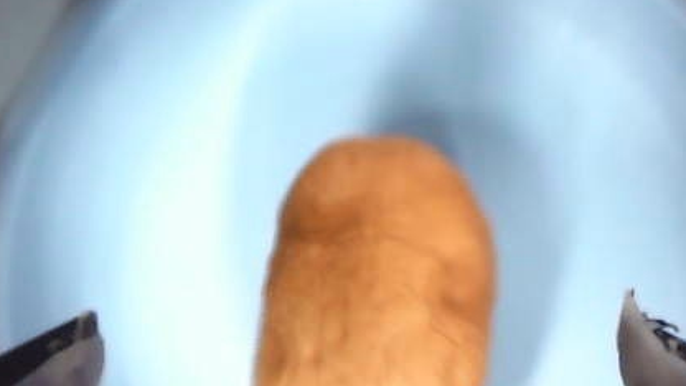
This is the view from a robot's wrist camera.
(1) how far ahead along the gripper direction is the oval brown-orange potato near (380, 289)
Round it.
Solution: Roughly 0.02 metres
